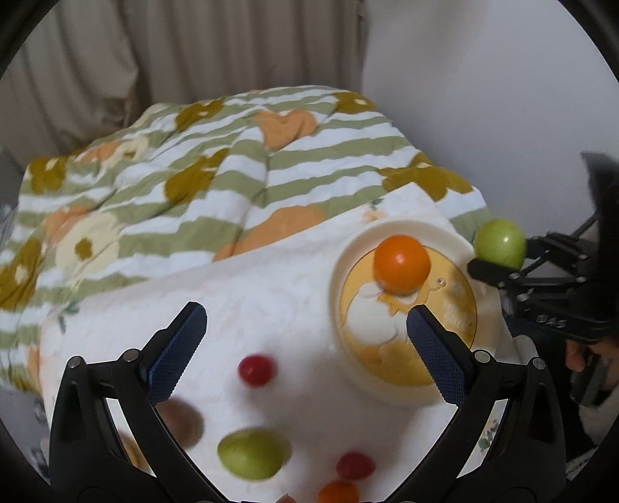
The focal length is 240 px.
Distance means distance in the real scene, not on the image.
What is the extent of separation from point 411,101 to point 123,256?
3.690ft

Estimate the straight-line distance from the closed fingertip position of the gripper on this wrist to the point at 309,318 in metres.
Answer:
0.104

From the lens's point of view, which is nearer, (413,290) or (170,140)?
(413,290)

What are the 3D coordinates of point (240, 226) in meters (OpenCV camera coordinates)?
(-0.140, -0.020, 0.482)

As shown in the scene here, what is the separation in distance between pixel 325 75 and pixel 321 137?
72.3 centimetres

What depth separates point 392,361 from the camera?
0.192 m

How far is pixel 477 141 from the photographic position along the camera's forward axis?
577 millimetres

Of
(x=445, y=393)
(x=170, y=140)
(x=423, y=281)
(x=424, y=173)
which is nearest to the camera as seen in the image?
(x=445, y=393)

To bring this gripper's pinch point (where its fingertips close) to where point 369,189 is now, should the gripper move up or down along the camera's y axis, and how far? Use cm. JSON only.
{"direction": "up", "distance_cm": 13.6}

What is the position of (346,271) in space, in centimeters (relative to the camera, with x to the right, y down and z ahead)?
(3.8, 3.6, 23.7)

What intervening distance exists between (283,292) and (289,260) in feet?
0.127

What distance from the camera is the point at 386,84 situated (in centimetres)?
89.2

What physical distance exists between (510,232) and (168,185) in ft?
2.240

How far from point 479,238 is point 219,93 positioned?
1294 mm

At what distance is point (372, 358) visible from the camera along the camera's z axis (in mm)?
194

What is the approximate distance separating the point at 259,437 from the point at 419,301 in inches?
8.11

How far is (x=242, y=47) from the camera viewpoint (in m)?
0.842

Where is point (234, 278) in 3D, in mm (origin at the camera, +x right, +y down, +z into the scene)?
(-80, 46, 247)

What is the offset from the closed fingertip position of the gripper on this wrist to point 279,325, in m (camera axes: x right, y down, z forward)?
(-0.028, 0.052, 0.089)

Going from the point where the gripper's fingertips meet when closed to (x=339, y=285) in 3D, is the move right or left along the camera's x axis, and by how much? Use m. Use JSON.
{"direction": "right", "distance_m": 0.030}

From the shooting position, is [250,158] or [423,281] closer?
[423,281]

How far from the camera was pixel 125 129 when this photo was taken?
780 millimetres

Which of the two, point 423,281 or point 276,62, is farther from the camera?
point 276,62

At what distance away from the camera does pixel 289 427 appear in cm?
16.1

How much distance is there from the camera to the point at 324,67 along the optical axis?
107.3 cm

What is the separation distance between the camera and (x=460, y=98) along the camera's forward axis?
0.569 meters

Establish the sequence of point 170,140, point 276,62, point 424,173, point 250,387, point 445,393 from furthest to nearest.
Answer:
point 276,62, point 170,140, point 424,173, point 250,387, point 445,393
